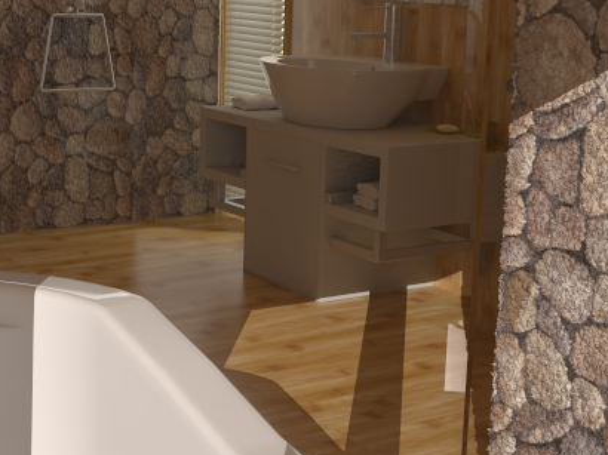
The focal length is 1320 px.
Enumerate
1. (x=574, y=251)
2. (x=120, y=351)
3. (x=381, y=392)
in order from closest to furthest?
(x=120, y=351) → (x=574, y=251) → (x=381, y=392)

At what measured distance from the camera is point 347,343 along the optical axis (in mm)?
3962

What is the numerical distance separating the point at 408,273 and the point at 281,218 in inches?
19.2

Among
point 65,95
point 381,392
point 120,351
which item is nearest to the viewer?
point 120,351

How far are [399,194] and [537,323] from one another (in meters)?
1.62

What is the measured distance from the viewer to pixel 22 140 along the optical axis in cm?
524

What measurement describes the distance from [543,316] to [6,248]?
3.01 m

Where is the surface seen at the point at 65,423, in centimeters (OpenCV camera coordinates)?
(-32, 26, 175)

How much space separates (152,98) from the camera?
5.54m

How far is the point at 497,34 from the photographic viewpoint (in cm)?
252

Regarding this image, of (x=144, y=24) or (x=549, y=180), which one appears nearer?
(x=549, y=180)

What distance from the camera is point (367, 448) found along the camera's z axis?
10.2 ft

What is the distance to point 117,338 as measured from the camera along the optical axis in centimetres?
165

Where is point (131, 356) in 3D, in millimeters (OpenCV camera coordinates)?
(-215, 160, 1625)

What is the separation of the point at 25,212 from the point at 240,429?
395 cm

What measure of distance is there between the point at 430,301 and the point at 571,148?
2119mm

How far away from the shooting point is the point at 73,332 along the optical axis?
173 centimetres

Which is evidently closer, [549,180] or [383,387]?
[549,180]

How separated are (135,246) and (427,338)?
1.54 m

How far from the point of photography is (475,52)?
330cm

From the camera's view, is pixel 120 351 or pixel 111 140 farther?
pixel 111 140

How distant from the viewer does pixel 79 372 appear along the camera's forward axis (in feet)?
5.66

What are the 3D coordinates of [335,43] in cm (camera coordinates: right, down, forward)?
(12, -70, 504)
